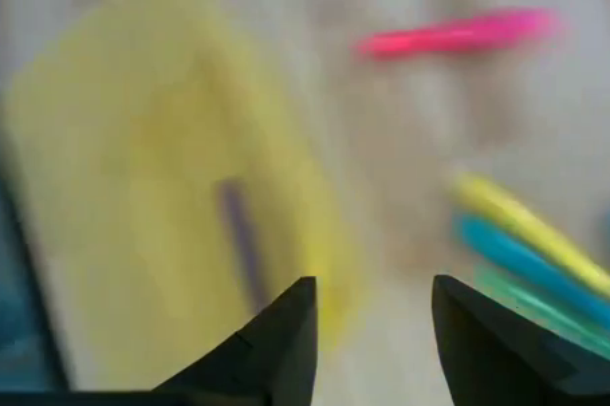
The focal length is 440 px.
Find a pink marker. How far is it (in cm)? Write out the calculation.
Pixel: (507, 27)
Edge pixels: (362, 42), (558, 23)
Span in pixels = √((558 - 362)² + (42 - 23)²) = 197 px
Actual span ≈ 9.1 cm
Depth = focal length × actual span / span in pixels = 440 × 9.1 / 197 = 20.3 cm
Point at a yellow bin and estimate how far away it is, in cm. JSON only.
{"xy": [144, 118], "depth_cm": 26.6}
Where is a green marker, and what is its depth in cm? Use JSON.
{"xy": [500, 288], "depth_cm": 20.3}
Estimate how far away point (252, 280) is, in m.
0.244
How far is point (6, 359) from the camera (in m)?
0.307
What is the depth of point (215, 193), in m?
0.251
